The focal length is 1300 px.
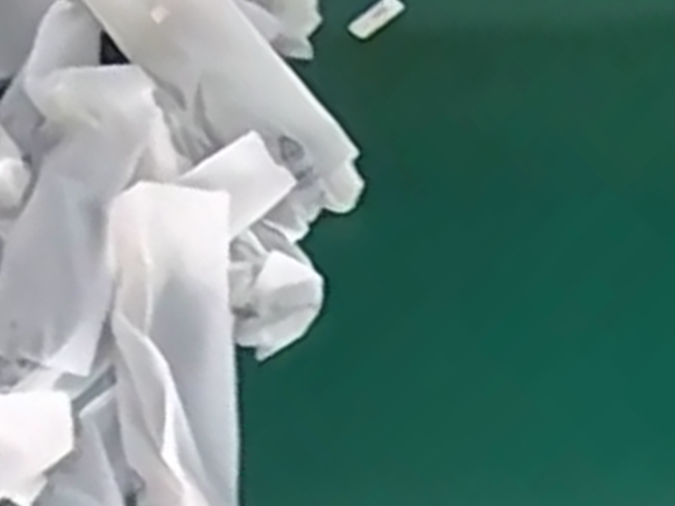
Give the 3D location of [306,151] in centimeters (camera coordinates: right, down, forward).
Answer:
(-1.4, -4.5, 58.3)

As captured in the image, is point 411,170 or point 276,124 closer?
point 276,124

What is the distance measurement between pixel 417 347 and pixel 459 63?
15.2 centimetres

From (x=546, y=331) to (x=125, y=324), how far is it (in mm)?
259

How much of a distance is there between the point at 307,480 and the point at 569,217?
198 millimetres

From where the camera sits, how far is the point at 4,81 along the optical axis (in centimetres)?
60.1

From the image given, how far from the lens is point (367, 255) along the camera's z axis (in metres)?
0.691

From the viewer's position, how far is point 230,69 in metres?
0.581

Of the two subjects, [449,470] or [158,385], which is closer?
[158,385]

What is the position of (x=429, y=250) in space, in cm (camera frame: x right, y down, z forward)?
(4.9, -0.1, 69.2)

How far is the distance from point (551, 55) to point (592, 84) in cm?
2.6

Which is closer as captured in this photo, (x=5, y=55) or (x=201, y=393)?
(x=201, y=393)

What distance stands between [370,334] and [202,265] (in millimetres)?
181

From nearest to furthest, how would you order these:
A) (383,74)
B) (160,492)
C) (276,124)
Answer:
(160,492) < (276,124) < (383,74)

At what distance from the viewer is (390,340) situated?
2.283ft

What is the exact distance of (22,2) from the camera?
60.6 centimetres

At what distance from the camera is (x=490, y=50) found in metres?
0.665

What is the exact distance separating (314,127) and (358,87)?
0.098m

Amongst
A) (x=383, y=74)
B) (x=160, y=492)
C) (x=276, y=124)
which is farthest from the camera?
(x=383, y=74)

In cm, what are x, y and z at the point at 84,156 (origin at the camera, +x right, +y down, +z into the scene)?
(-10.9, -4.2, 56.1)

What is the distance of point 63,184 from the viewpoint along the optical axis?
0.550 m

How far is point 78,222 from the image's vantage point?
0.547 meters

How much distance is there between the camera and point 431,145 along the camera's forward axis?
26.86 inches
